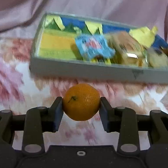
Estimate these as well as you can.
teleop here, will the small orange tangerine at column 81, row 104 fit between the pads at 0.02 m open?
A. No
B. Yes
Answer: A
